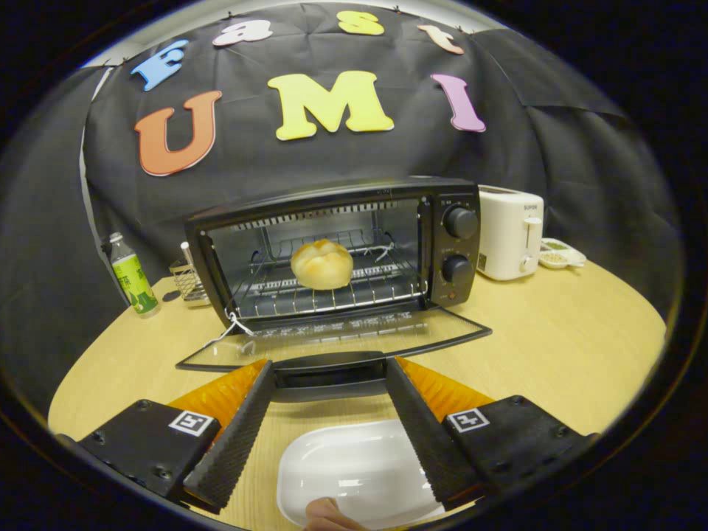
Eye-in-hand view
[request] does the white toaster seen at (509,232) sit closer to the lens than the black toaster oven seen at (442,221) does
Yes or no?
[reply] no
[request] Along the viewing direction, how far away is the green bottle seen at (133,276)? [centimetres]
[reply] 32.8 cm
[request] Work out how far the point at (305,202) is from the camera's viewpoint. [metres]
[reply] 0.223 m
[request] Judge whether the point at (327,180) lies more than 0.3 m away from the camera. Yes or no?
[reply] yes
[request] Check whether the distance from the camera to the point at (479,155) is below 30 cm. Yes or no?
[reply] no
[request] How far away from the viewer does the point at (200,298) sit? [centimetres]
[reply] 39.1 cm
